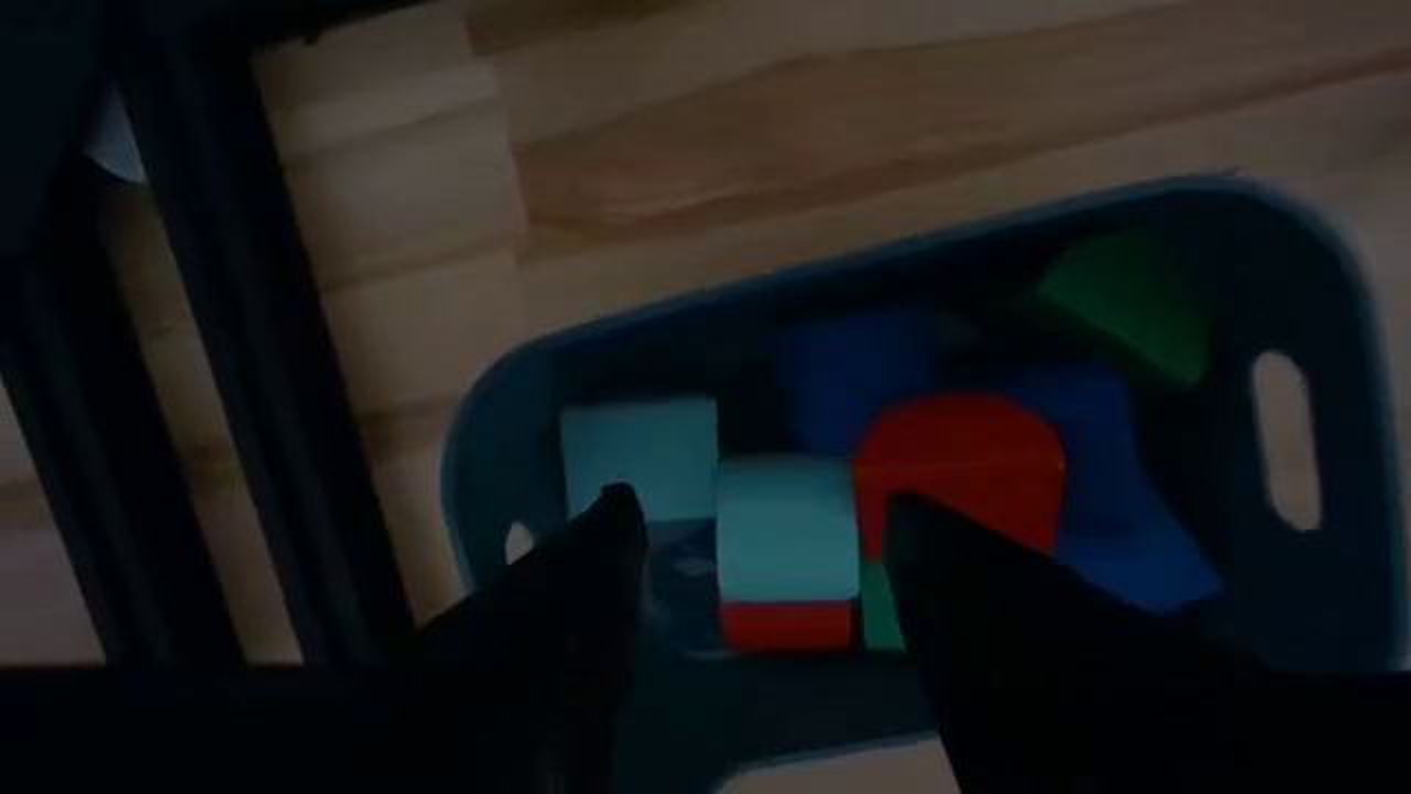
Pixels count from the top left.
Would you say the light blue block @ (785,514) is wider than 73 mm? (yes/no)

no

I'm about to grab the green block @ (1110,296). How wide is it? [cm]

Roughly 2.1 cm.

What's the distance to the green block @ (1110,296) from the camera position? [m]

Close to 0.133 m.

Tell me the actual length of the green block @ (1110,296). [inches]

I'd put the green block @ (1110,296) at 1.3 in.

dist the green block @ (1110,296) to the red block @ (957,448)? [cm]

Somewhere around 4.0 cm.

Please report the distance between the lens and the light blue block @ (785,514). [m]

Estimated at 0.150 m.

